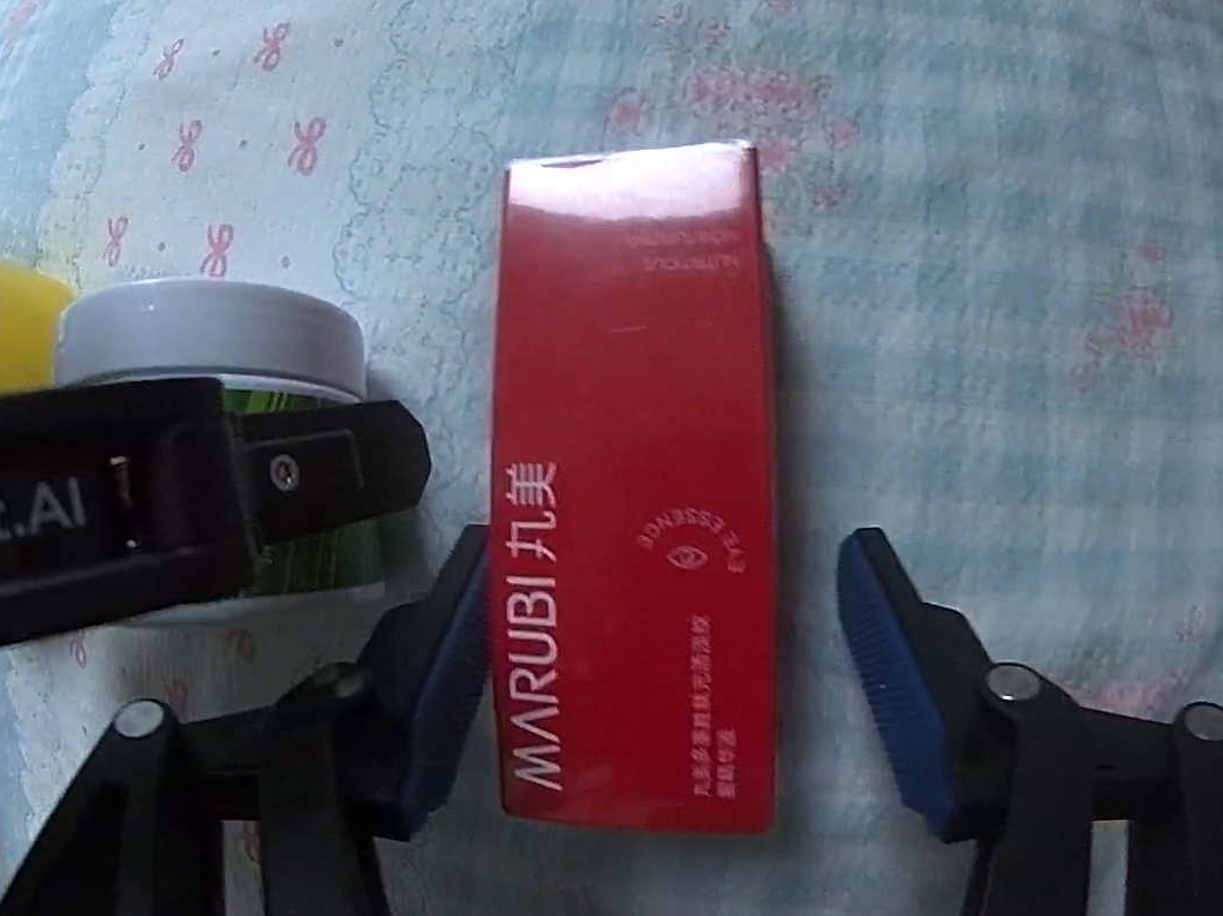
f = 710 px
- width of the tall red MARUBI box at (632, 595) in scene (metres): 0.040
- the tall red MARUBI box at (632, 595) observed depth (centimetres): 9.4
